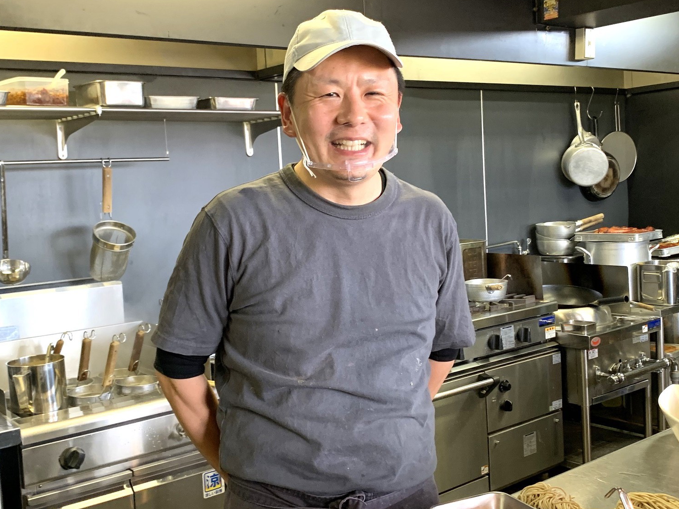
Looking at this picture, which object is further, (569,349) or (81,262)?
(569,349)

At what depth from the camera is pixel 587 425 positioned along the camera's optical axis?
336 centimetres

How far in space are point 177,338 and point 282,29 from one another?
60.1 inches

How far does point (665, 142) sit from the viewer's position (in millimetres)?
4824

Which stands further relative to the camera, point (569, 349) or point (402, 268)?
point (569, 349)

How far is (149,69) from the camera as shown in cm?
288

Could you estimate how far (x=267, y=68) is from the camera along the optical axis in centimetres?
309

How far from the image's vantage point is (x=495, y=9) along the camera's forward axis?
3129 mm

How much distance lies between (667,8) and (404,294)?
2.43m

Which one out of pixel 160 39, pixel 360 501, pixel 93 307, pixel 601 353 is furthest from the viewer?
pixel 601 353

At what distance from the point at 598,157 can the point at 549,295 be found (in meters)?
1.20

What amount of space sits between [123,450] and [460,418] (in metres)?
1.42

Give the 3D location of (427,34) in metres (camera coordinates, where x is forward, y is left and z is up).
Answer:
(2.91, -0.35, 0.89)

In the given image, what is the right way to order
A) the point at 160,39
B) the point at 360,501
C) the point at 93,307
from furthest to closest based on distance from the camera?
the point at 93,307, the point at 160,39, the point at 360,501

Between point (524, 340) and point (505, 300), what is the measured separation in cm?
24

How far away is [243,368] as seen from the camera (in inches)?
50.6

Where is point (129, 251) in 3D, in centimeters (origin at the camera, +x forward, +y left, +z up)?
(273, 79, 1)

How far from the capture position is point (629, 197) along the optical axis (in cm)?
505

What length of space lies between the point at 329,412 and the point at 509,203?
3.30 metres

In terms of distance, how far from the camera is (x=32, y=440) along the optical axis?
2.10 metres

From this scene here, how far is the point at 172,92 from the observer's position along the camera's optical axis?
296 cm

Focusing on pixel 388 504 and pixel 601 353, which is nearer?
pixel 388 504

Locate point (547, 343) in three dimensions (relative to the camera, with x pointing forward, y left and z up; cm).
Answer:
(342, -98, -42)
